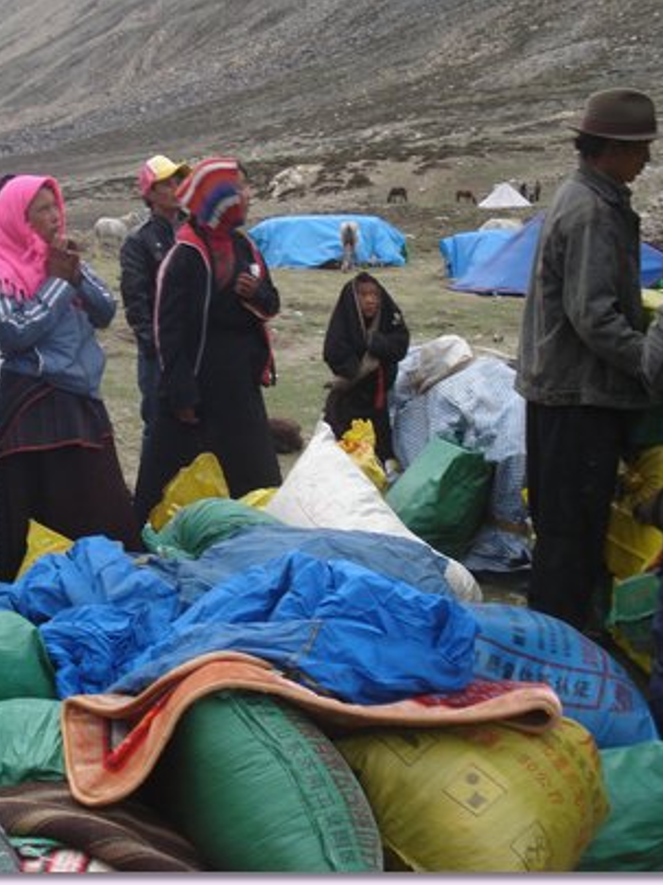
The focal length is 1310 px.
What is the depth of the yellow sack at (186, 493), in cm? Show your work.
Edges: (147, 522), (227, 484)
Physical size: about 28.0 cm
Size in pixels = sqrt((227 - 147)^2 + (522 - 484)^2) = 89 px
Depth = focal length * physical size / size in pixels = 1310 * 28.0 / 89 = 412.1 cm
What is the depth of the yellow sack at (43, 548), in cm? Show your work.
Edges: (31, 520), (19, 578)
Physical size: about 16.5 cm
Size in pixels = sqrt((31 - 19)^2 + (578 - 520)^2) = 59 px
Depth = focal length * physical size / size in pixels = 1310 * 16.5 / 59 = 366.4 cm
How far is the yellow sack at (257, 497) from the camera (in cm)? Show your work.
Edges: (236, 499), (275, 495)
Physical size: about 11.7 cm
Size in pixels = sqrt((275 - 236)^2 + (499 - 495)^2) = 39 px
Depth = focal length * physical size / size in pixels = 1310 * 11.7 / 39 = 393.0 cm
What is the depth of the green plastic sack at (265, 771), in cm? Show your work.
Edges: (147, 797), (366, 797)
Physical size: about 35.2 cm
Size in pixels = 366 - 147 = 219 px
Depth = focal length * physical size / size in pixels = 1310 * 35.2 / 219 = 210.6 cm
